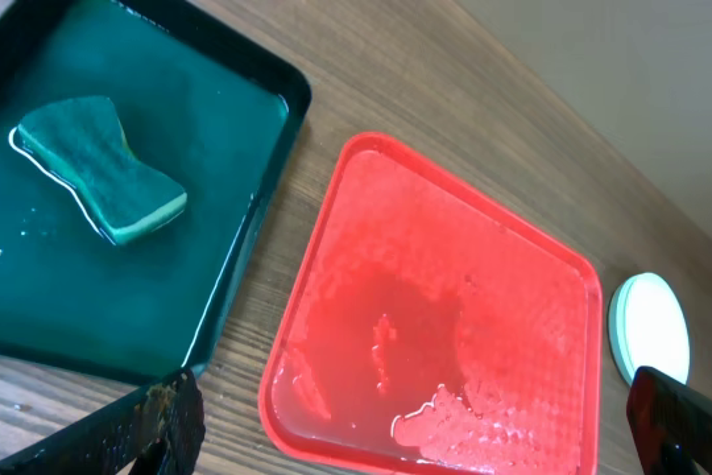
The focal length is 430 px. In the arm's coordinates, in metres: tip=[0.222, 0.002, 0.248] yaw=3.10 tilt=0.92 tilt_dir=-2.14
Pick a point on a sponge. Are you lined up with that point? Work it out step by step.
Sponge: at (132, 197)
Spot straight below the gripper: (208, 375)
Gap right in the picture ≈ -0.067 m
Gap up in the picture ≈ 0.112 m
Picture right, in the arm's axes = (cos(yaw), sin(yaw)) = (cos(3.10), sin(3.10)) = (-0.999, 0.042)
Picture up, in the arm's axes = (-sin(yaw), cos(yaw)) = (-0.042, -0.999)
Move = gap right × picture right + gap up × picture up = -0.067 × (-0.999, 0.042) + 0.112 × (-0.042, -0.999) = (0.062, -0.115) m
Target = tip + move = (0.222, 0.002) + (0.062, -0.115) = (0.284, -0.113) m
Distance to move = √(0.062² + (-0.115)²) = 0.131 m
Lined up (within 0.02 m)? 0.131 ≥ 0.02, so no
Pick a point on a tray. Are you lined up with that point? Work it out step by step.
Tray: at (431, 376)
Spot straight below the gripper: (208, 375)
Gap right in the picture ≈ 0.198 m
Gap up in the picture ≈ 0.000 m
Picture right, in the arm's axes = (cos(yaw), sin(yaw)) = (cos(3.10), sin(3.10)) = (-0.999, 0.042)
Picture up, in the arm's axes = (-sin(yaw), cos(yaw)) = (-0.042, -0.999)
Move = gap right × picture right + gap up × picture up = 0.198 × (-0.999, 0.042) + 0.000 × (-0.042, -0.999) = (-0.198, 0.008) m
Target = tip + move = (0.222, 0.002) + (-0.198, 0.008) = (0.024, 0.010) m
Distance to move = √((-0.198)² + 0.008²) = 0.198 m
Lined up (within 0.02 m)? 0.198 ≥ 0.02, so no
